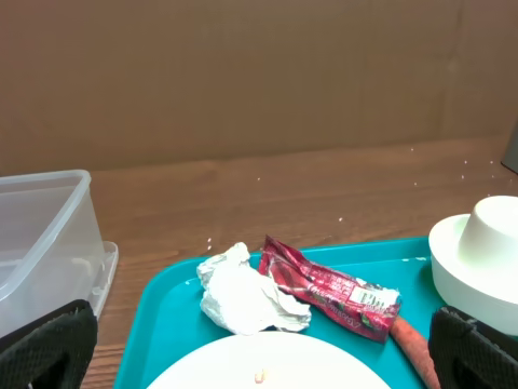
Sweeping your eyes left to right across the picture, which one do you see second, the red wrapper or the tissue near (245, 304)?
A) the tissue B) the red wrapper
B) the red wrapper
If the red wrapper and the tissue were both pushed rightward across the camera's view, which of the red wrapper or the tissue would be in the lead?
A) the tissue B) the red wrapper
B) the red wrapper
